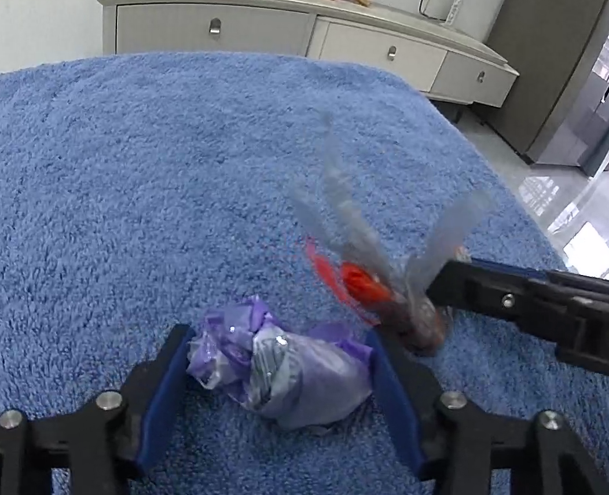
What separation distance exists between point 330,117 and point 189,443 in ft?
0.730

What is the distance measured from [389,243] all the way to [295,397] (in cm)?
10.6

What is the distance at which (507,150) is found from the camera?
1577 millimetres

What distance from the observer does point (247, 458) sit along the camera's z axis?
10.1cm

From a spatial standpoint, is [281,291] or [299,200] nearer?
[281,291]

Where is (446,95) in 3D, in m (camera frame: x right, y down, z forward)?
(0.635, -0.665, 1.381)

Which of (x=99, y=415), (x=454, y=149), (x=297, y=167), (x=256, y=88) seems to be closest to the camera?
(x=99, y=415)

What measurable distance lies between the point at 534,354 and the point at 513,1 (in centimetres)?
202.7

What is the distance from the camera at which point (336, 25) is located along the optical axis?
95.4cm

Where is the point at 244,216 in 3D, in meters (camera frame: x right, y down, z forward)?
(-0.028, -0.015, 0.166)

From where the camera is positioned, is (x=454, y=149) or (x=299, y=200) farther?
(x=454, y=149)

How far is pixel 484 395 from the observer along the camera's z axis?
0.445ft

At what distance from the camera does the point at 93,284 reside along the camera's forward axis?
0.404 feet

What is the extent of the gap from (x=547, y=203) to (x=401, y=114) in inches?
58.85

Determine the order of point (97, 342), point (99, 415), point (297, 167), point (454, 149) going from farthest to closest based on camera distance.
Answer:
point (454, 149)
point (297, 167)
point (97, 342)
point (99, 415)

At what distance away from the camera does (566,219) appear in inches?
52.41

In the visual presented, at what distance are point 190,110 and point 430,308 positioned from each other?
0.185 m

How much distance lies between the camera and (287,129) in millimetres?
223

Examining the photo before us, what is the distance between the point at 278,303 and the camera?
0.463ft

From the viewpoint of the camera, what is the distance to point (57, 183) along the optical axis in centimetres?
14.7

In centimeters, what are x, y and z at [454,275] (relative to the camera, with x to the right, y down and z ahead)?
(5.9, 1.1, 13.1)

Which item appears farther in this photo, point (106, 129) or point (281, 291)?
point (106, 129)

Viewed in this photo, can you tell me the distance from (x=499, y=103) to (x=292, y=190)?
1861 millimetres
